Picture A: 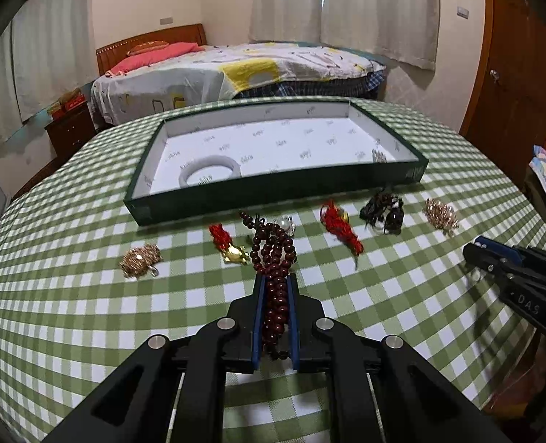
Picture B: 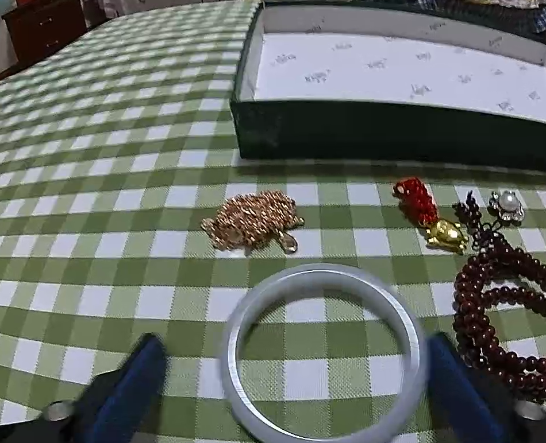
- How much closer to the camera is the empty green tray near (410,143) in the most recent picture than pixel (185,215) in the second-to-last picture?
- 3.0 cm
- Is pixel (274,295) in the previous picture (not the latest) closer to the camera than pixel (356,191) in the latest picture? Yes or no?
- yes
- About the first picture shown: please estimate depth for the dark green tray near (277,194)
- approximately 20.5 cm
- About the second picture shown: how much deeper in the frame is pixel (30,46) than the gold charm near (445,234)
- approximately 131.7 cm
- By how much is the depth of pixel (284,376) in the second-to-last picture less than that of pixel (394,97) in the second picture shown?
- 11.2 cm
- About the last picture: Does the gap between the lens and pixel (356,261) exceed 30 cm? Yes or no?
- no
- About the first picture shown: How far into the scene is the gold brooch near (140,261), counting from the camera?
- approximately 15.8 cm
